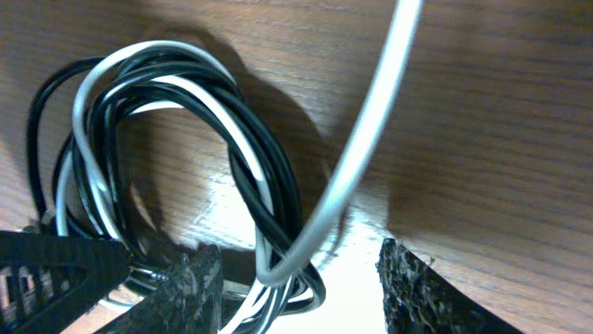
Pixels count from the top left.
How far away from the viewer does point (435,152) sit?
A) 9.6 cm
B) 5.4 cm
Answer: A
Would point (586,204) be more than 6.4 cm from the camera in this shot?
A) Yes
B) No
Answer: A
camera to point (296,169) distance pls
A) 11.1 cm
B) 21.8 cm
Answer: A
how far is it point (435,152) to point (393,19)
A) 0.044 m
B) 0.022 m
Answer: A
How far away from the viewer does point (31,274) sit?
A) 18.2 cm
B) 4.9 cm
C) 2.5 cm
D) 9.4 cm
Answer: D
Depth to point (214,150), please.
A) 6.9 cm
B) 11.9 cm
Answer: B
